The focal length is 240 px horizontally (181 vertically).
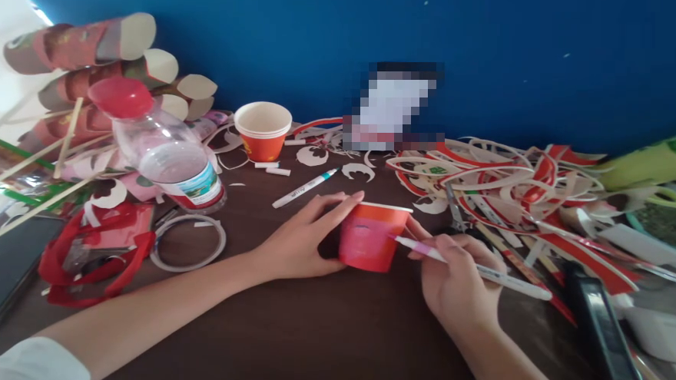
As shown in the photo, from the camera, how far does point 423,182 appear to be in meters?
0.398

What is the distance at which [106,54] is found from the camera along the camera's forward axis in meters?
0.179

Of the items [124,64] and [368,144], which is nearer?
[124,64]

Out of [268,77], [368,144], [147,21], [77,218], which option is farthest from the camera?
[368,144]

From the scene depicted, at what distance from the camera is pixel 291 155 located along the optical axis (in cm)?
38.1

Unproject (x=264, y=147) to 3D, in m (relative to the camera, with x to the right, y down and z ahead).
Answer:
(-0.099, -0.078, 0.321)

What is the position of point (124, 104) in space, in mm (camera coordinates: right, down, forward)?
(-124, -68, 114)

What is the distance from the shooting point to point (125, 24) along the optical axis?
183mm

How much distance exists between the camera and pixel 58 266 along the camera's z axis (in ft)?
0.681

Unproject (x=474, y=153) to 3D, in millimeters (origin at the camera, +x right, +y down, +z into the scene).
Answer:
(197, -75, 431)

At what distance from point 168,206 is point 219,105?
0.228 metres

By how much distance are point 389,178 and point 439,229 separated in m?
0.108

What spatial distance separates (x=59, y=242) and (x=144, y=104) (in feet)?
0.844

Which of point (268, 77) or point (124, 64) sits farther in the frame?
point (268, 77)

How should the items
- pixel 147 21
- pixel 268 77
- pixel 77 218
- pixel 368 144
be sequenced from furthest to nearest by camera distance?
pixel 368 144 → pixel 268 77 → pixel 77 218 → pixel 147 21

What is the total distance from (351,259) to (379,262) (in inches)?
1.08

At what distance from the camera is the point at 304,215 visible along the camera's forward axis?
27.0 centimetres

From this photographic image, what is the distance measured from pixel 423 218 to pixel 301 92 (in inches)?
11.92

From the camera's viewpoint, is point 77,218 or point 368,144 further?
point 368,144

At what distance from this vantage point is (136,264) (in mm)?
202

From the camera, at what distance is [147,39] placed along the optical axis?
21.4cm

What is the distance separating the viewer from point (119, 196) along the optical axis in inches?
9.84

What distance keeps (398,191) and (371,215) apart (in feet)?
0.436
